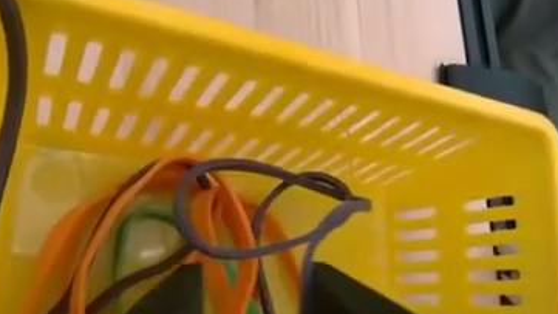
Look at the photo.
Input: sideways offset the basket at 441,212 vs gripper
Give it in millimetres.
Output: Right 62 mm.
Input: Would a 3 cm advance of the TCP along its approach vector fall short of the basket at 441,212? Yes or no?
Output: Yes.
